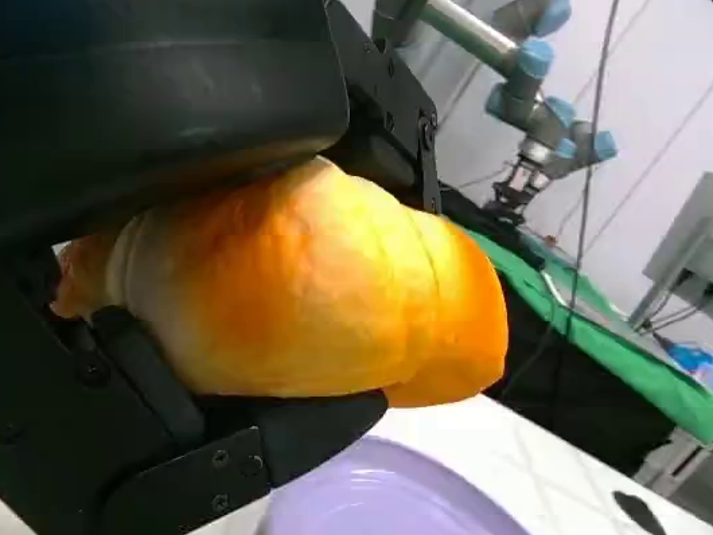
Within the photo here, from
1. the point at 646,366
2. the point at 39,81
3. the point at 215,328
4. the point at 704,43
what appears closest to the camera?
the point at 39,81

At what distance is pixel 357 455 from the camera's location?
31.7cm

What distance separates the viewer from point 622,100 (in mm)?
1912

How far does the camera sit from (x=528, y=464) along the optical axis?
0.498 meters

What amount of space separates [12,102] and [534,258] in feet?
3.993

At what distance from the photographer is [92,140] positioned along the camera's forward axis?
0.058 meters

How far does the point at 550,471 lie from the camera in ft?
1.684

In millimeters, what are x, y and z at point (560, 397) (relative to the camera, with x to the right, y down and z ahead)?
(344, 221, 887)

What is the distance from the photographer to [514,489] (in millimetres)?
433

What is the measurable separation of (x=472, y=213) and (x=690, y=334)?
1481 millimetres

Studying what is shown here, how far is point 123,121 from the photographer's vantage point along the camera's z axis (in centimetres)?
6.0

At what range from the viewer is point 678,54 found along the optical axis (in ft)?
6.096

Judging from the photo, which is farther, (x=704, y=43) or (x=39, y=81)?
(x=704, y=43)

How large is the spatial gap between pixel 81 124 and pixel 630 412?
1.005 m

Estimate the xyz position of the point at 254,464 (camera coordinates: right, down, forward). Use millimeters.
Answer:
(-17, 33, 89)

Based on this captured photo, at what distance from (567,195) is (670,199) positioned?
0.431m

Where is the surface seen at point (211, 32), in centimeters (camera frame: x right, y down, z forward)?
(-1.8, -2.9, 6.7)

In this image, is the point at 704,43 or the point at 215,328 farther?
the point at 704,43

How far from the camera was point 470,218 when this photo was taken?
1.208m

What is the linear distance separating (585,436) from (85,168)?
995mm

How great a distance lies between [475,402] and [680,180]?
1.840m

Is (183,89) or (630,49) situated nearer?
(183,89)

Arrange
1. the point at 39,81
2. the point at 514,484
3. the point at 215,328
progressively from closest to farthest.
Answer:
the point at 39,81 < the point at 215,328 < the point at 514,484
